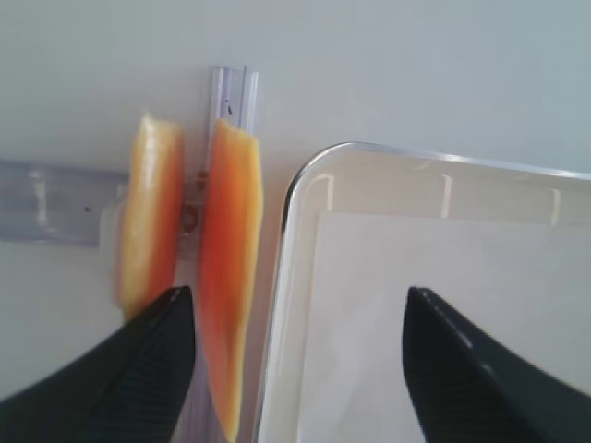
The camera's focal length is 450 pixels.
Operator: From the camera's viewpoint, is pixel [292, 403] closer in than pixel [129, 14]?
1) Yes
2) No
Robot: 2) No
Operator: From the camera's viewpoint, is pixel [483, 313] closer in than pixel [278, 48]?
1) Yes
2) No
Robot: 2) No
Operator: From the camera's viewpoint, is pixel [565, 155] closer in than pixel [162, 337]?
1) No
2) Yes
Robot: 1) No
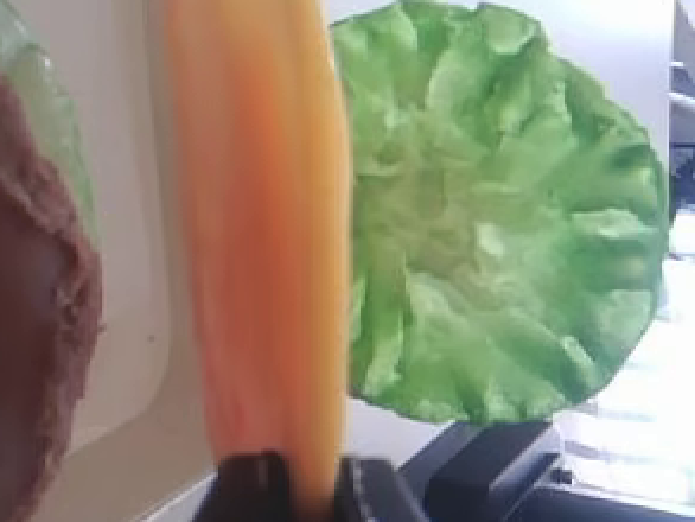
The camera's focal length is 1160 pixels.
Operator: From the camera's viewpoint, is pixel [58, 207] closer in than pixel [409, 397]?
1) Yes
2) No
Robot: 1) Yes
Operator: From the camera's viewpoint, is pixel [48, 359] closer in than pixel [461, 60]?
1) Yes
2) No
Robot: 1) Yes
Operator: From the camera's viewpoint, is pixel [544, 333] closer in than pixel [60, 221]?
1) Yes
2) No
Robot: 2) No
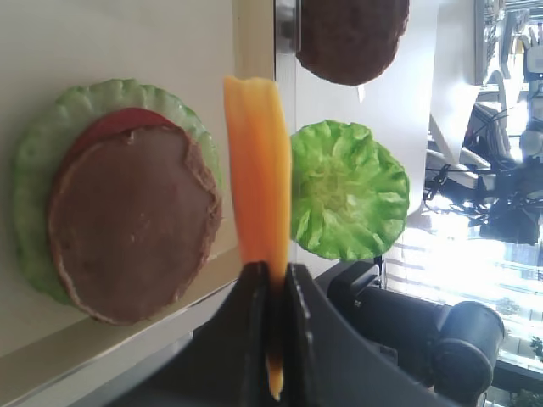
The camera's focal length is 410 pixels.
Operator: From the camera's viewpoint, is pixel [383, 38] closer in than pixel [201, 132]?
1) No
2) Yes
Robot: 1) No
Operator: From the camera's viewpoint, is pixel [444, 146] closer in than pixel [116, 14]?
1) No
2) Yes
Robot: 1) No
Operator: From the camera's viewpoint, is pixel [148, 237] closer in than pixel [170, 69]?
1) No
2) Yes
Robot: 2) Yes
